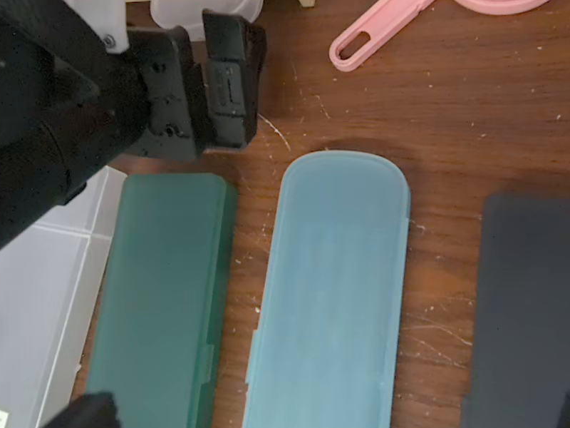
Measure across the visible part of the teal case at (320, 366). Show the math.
True span ≈ 7.7 cm
Edges: (249, 360), (393, 373)
Apparent span = sqrt((393 - 249)^2 + (373 - 360)^2) = 145 px
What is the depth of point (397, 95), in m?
0.296
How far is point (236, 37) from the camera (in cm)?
25.5
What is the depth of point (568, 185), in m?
0.252
